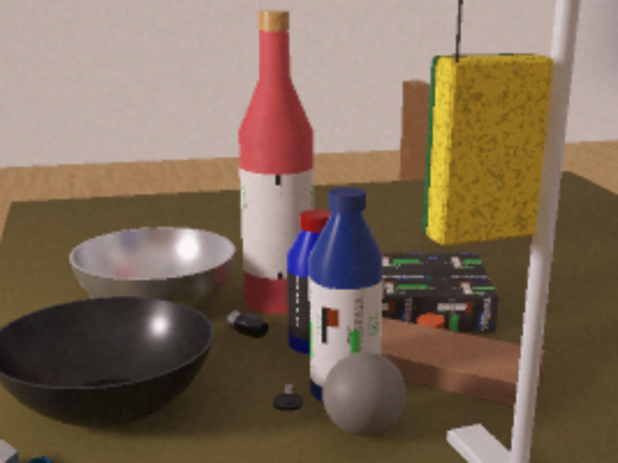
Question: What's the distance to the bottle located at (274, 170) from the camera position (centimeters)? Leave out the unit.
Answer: 89

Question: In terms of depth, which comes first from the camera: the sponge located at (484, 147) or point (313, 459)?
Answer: sponge located at (484, 147)

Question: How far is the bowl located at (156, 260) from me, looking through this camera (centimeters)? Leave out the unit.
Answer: 100

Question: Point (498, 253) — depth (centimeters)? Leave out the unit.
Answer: 112

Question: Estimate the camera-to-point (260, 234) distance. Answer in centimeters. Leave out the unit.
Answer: 91

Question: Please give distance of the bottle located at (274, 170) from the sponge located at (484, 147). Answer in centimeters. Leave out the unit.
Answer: 39

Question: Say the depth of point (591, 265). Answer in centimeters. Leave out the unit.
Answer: 108

